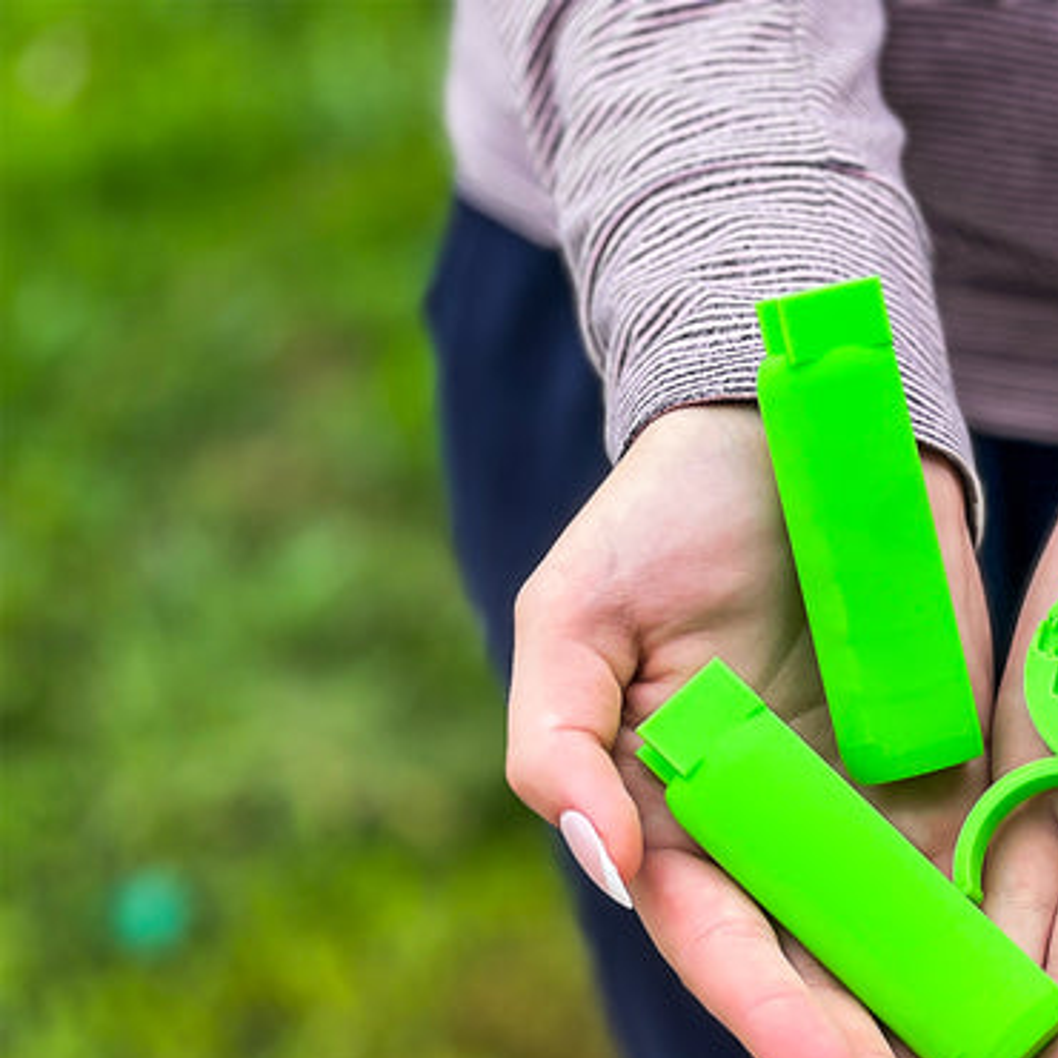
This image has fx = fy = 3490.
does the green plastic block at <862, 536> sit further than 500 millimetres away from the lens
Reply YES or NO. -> YES
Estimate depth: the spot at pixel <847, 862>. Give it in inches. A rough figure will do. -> About 27 inches from the camera.
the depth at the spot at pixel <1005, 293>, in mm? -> 750 millimetres from the camera.
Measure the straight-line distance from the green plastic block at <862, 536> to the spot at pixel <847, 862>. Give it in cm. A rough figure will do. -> Looks like 6 centimetres.
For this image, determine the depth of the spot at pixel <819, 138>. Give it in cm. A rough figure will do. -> Approximately 69 centimetres.
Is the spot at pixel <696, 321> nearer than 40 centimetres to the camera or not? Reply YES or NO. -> NO
